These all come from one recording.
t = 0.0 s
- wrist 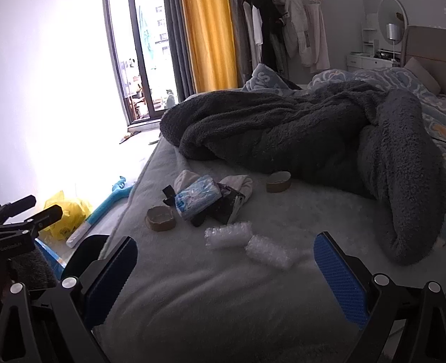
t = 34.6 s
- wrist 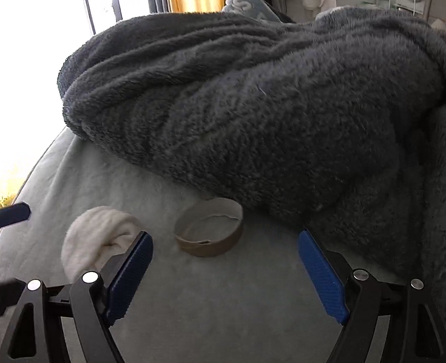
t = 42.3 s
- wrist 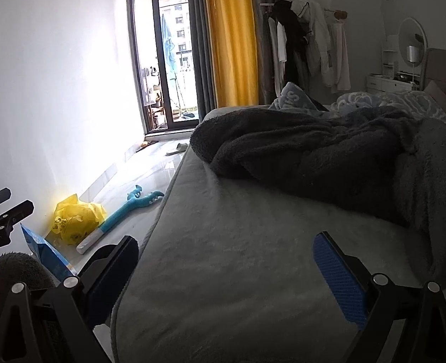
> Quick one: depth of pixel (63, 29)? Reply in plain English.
From the lens, pixel (63, 29) is about 90.0cm away.
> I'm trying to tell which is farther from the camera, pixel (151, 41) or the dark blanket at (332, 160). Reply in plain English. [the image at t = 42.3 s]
Measured from the camera, the farther of pixel (151, 41) and the dark blanket at (332, 160) is pixel (151, 41).
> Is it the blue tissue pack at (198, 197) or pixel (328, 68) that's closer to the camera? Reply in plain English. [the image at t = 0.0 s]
Of the blue tissue pack at (198, 197) and pixel (328, 68), the shallower in depth is the blue tissue pack at (198, 197).
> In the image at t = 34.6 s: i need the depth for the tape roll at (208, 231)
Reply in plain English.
From the lens, the tape roll at (208, 231) is about 17.8cm away.
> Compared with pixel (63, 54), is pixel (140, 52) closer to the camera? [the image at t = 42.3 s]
Nope
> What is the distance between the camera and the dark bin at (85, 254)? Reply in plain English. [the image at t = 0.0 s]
The range from the camera to the dark bin at (85, 254) is 56.7cm.
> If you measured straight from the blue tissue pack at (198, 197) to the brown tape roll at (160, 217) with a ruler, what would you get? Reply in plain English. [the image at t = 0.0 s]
The blue tissue pack at (198, 197) and the brown tape roll at (160, 217) sit about 7.4cm from each other.
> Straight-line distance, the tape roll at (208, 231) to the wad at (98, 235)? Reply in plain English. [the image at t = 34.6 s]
Going straight from the tape roll at (208, 231) to the wad at (98, 235) covers 8.8cm.
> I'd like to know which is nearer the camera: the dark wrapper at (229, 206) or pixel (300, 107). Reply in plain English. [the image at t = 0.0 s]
Looking at the dark wrapper at (229, 206) and pixel (300, 107), the camera sits closer to the dark wrapper at (229, 206).
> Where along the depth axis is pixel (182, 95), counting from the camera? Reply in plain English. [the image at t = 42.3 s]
The distance between the camera and pixel (182, 95) comes out to 241.3cm.
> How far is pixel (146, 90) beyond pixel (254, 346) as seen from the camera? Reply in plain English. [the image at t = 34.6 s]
Compared with pixel (254, 346), pixel (146, 90) is farther from the lens by 6.5cm.
